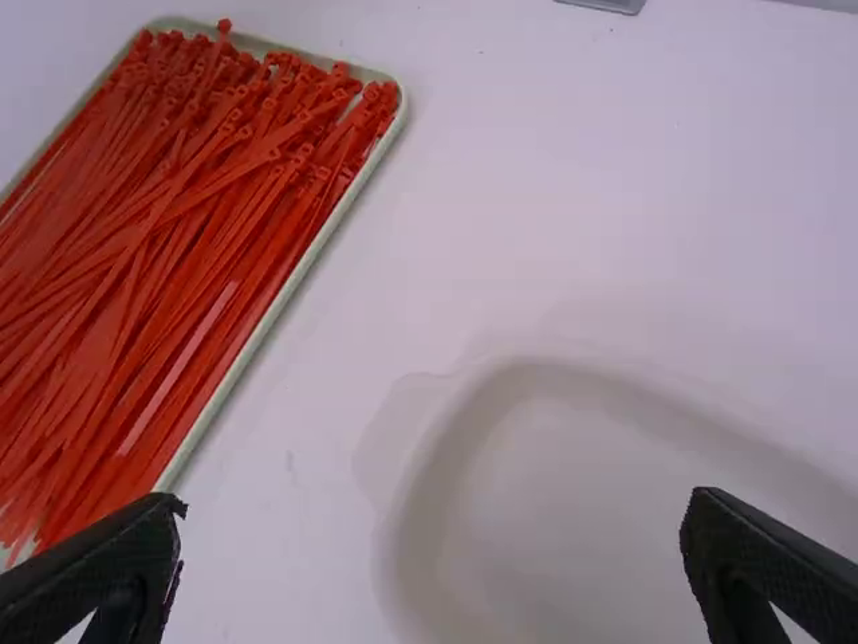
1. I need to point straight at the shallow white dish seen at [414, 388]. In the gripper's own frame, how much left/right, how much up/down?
1.0 centimetres to the left and 7.7 centimetres down.
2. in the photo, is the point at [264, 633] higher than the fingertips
No.
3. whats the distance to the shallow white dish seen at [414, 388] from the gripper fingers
18.4 centimetres.
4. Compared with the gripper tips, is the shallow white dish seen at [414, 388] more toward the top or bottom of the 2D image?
Top.
